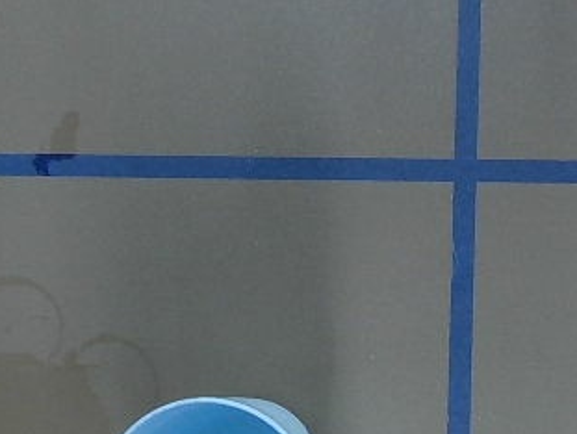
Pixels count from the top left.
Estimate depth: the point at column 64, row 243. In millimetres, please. 395 millimetres
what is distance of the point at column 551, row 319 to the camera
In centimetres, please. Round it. 36 centimetres
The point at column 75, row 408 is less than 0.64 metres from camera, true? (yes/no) yes
